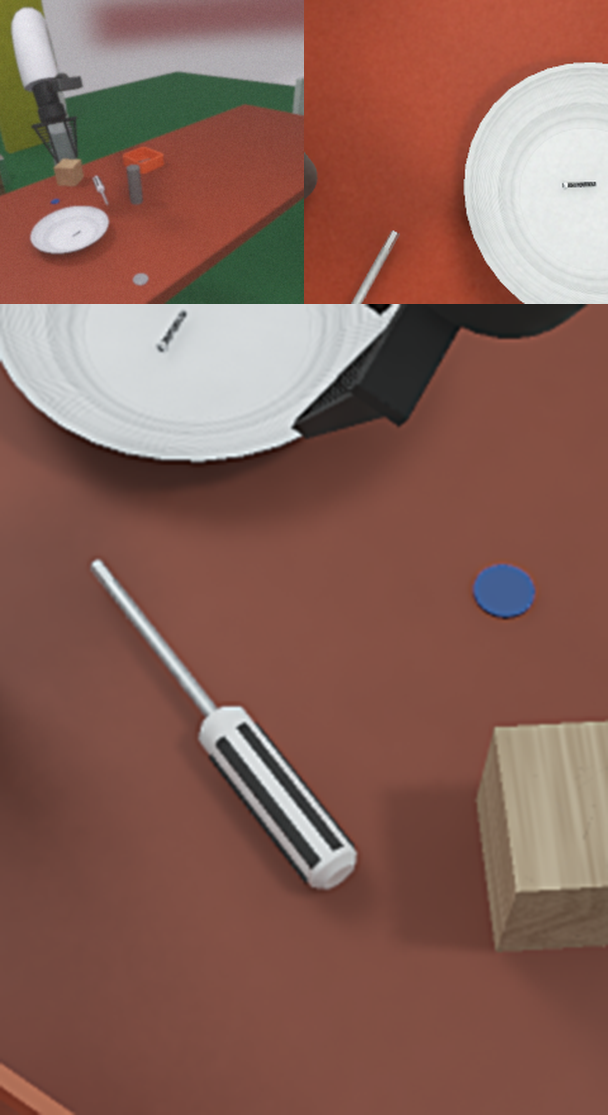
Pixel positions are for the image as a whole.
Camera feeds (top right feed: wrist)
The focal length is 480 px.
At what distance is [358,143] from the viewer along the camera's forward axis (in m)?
0.28

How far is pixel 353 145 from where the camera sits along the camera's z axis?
11.21 inches

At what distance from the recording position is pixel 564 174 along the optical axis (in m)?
0.28

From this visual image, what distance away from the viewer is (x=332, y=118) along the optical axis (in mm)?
289

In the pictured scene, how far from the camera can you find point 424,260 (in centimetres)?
26.5

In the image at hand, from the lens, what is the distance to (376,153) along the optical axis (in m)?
0.28

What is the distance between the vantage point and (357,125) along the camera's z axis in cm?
28.9

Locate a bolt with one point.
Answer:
[578, 185]

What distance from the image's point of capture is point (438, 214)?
274 millimetres
